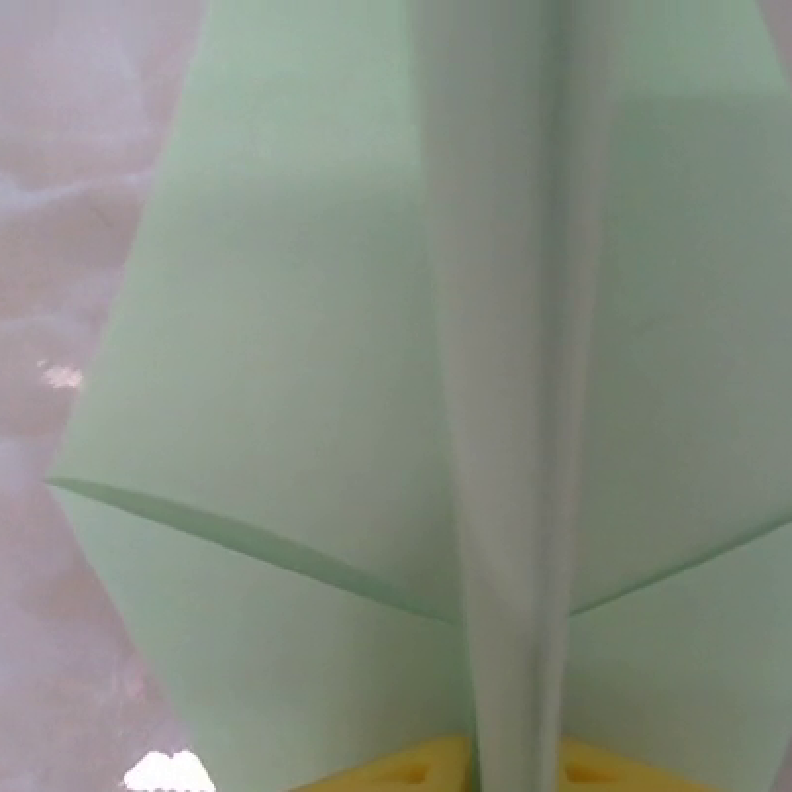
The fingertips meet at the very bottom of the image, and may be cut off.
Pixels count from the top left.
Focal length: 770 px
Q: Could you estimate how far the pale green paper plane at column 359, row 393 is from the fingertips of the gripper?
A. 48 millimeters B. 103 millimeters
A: A. 48 millimeters
